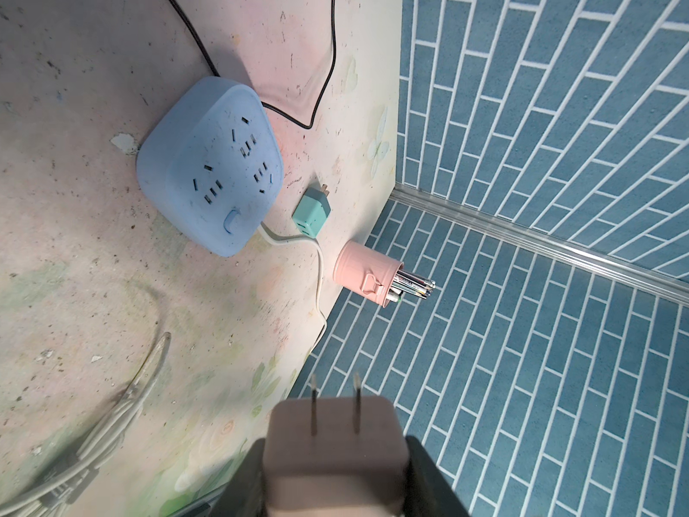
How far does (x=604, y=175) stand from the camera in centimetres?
50.6

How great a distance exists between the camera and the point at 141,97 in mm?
166

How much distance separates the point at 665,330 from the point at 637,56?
526 millimetres

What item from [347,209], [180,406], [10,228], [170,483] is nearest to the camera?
[10,228]

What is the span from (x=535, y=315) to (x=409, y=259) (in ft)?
0.990

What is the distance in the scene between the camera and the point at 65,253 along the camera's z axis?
15.7 cm

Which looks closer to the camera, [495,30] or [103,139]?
[103,139]

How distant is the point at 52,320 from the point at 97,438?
11.3 cm

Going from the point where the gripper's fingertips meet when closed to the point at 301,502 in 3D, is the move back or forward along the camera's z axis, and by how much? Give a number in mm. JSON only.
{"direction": "back", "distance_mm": 20}

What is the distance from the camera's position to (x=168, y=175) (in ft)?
0.537

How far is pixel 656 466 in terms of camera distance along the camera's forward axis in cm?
52.3

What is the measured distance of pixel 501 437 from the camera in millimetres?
579

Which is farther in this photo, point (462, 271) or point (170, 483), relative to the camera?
point (462, 271)

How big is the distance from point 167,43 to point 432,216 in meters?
0.704

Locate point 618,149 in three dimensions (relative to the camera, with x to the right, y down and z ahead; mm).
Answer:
(415, -154, 464)

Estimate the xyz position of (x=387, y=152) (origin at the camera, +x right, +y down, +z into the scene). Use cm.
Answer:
(8.6, -19.6, 59.7)

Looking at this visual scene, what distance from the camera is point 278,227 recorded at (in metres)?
0.340

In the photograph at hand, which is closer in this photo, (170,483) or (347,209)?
(170,483)

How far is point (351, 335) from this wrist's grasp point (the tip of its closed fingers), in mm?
629

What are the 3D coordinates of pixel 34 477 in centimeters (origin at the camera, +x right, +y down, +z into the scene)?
(-20.9, 13.7, 17.9)

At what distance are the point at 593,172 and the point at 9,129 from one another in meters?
0.690

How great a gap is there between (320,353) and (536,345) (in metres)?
0.484

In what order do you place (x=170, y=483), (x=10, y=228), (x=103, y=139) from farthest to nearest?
(x=170, y=483)
(x=103, y=139)
(x=10, y=228)

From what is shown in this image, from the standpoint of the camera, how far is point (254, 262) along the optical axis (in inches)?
12.64

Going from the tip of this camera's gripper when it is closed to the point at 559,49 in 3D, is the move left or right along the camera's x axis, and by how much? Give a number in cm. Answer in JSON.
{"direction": "right", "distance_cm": 28.2}

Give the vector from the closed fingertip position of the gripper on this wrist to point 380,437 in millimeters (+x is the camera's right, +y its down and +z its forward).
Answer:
(13, -10, -14)

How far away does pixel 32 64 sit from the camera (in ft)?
0.408
